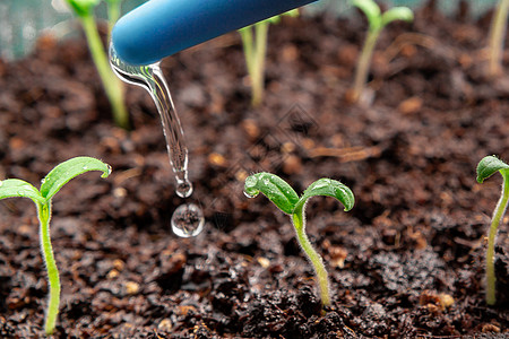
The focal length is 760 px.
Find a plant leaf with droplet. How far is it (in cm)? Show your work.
Location: (70, 173)
Edges: (41, 187), (102, 162)
Span in pixels = √((102 - 41)² + (187 - 162)²) = 66 px
Physical span ≈ 1.1 cm
Depth = focal length × physical span / span in pixels = 760 × 1.1 / 66 = 12.7 cm
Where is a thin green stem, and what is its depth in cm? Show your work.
Location: (49, 267)
Edges: (44, 203), (52, 332)
Span in pixels = √((52 - 44)² + (332 - 203)²) = 129 px
Physical span ≈ 2.3 cm
Depth = focal length × physical span / span in pixels = 760 × 2.3 / 129 = 13.6 cm
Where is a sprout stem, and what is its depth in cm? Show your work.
Location: (105, 71)
Edges: (85, 15), (126, 128)
Span in pixels = √((126 - 85)² + (128 - 15)²) = 120 px
Physical span ≈ 3.1 cm
Depth = focal length × physical span / span in pixels = 760 × 3.1 / 120 = 19.6 cm
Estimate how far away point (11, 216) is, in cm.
17.4
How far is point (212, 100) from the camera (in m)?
0.21
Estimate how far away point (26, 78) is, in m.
0.22
